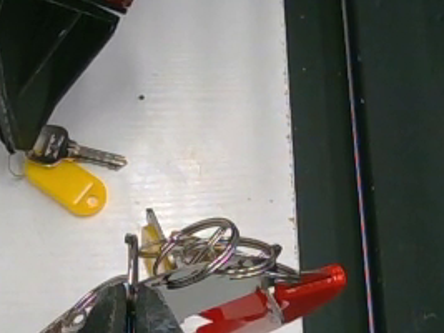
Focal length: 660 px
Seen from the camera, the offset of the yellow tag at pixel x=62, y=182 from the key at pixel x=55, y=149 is 0.4 cm to the right, 1.8 cm down and 0.4 cm back.
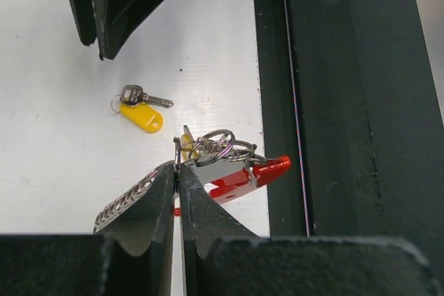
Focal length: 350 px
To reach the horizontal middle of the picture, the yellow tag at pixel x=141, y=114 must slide right.
